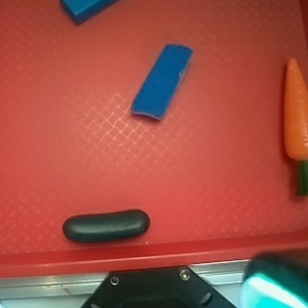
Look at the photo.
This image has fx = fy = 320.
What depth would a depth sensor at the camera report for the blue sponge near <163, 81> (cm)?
Approx. 29.4 cm.
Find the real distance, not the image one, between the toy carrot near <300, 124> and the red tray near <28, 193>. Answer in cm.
Approx. 24.8 cm.
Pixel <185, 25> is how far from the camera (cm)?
Approx. 31.9 cm.
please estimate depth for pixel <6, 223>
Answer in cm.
Approx. 27.4 cm.
